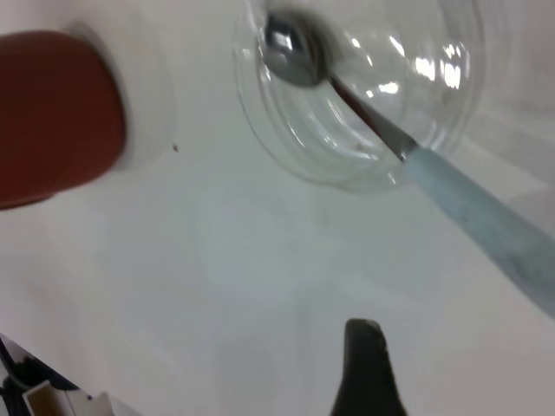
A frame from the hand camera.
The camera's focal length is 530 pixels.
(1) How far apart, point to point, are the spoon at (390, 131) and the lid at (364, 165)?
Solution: Around 1.8 centimetres.
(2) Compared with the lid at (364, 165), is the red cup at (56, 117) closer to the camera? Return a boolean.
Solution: false
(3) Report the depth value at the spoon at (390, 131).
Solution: Roughly 18.3 centimetres from the viewpoint.
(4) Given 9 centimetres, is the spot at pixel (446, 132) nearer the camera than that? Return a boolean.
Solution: false
